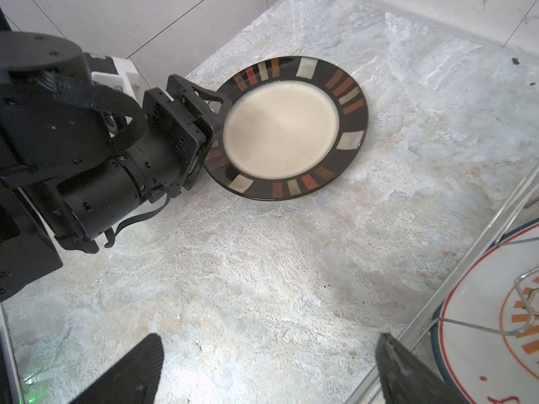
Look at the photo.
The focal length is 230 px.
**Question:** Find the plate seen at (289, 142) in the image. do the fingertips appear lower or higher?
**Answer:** lower

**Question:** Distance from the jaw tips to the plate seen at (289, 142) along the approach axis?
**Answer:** 24.4 cm

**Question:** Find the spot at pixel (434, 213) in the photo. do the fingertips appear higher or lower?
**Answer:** lower

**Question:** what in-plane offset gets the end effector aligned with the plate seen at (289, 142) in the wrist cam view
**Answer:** 3.8 cm right, 3.6 cm up

